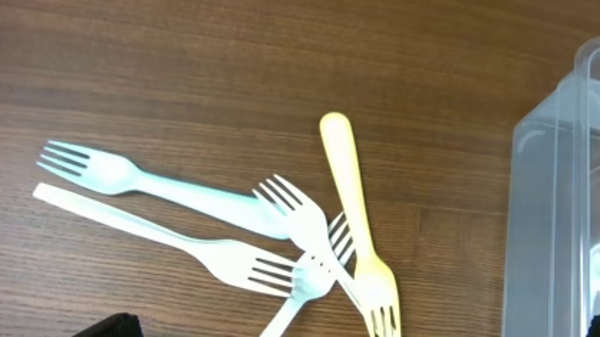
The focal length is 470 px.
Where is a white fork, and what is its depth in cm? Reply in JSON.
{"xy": [247, 268], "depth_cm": 28.8}
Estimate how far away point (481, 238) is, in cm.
33.3
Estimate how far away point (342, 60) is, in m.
0.353
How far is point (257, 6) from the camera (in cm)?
35.3
